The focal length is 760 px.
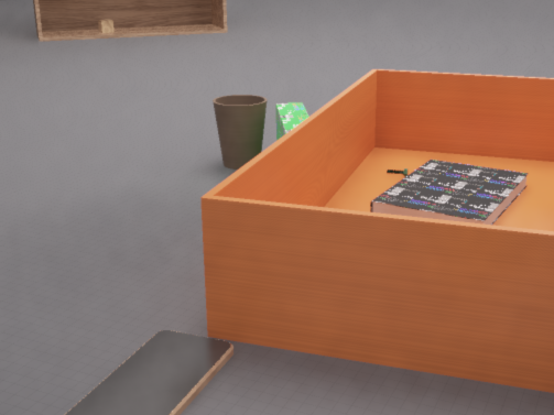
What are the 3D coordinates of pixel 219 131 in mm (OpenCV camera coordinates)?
(-79, -104, 1048)

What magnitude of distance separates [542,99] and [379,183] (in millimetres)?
269

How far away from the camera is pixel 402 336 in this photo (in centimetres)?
56.4

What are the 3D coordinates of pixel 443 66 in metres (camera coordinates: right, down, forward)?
(0.405, -0.343, 1.837)

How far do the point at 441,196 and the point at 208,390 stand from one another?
1.412 feet

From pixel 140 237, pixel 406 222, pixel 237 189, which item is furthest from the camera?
pixel 140 237

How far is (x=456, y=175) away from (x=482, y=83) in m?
0.18

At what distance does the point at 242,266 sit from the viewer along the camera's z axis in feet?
1.94

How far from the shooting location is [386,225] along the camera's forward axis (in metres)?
0.54

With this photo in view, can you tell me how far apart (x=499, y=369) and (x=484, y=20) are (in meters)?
2.45

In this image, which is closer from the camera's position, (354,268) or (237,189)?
(354,268)

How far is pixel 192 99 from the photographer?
1.50m

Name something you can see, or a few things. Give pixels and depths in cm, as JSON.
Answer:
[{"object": "book", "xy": [453, 193], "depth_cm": 88.8}, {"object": "phone", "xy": [144, 394], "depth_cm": 53.3}, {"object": "cup", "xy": [240, 128], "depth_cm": 102.8}]

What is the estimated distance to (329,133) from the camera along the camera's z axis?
89.2 centimetres

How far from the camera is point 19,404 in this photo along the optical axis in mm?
540

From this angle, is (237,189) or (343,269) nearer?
(343,269)

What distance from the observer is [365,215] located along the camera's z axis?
0.54 m

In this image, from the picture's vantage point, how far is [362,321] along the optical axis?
22.47 inches
